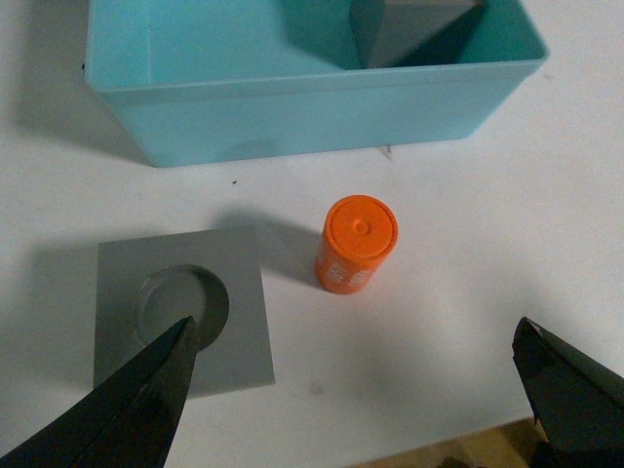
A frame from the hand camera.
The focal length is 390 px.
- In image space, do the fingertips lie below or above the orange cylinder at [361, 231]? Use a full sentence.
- The fingertips appear below the orange cylinder at [361, 231] in the picture.
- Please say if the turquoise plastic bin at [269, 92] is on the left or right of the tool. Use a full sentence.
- From the hand's current position, the turquoise plastic bin at [269, 92] is to the left.
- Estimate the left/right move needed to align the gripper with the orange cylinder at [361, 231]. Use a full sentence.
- To be in line with the orange cylinder at [361, 231], the fingertips should slide 2.1 centimetres to the right.
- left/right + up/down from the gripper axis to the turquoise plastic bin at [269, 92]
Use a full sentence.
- The sideways and vertical offset from the gripper's axis to the turquoise plastic bin at [269, 92] is 3.6 centimetres to the left and 2.6 centimetres up.
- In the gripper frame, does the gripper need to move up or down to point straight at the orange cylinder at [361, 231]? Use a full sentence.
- In the tool frame, the vertical direction toward the orange cylinder at [361, 231] is down.
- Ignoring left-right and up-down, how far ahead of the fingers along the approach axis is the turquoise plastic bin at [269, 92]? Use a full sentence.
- Moving straight along its axis, the tool tip reaches the level of the turquoise plastic bin at [269, 92] after 18.9 centimetres.
